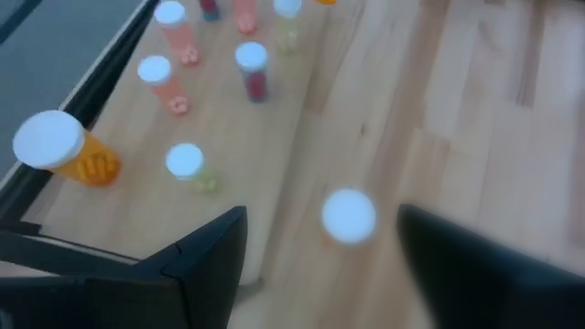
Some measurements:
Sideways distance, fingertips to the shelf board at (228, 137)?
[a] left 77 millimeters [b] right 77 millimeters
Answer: [a]
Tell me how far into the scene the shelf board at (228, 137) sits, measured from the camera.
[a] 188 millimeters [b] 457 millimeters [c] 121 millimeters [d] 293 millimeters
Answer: [d]
